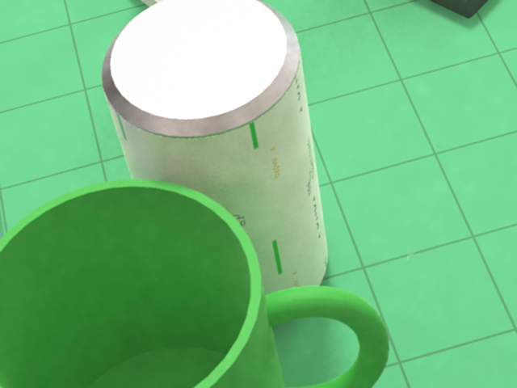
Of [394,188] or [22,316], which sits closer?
[22,316]

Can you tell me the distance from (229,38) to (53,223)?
0.273 feet

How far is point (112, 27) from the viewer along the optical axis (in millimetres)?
604

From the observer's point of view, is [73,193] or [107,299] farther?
[107,299]

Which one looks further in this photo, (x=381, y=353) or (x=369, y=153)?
(x=369, y=153)

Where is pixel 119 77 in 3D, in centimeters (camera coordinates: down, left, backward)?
(-3.8, 4.5, -41.0)

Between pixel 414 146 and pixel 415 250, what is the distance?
54 mm

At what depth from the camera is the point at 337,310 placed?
390mm

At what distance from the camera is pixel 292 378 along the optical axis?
47.3 cm

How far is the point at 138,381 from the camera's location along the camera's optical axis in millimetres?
476

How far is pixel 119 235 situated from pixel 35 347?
49 millimetres

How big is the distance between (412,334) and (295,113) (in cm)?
11.2

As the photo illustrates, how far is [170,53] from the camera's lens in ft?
1.36

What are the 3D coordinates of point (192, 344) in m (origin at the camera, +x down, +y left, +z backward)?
(0.057, 0.025, -0.481)

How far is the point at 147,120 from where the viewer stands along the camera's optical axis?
1.311 feet

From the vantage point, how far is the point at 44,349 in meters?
0.44

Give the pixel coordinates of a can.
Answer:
(224, 122)

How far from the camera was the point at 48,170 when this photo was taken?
0.55 metres
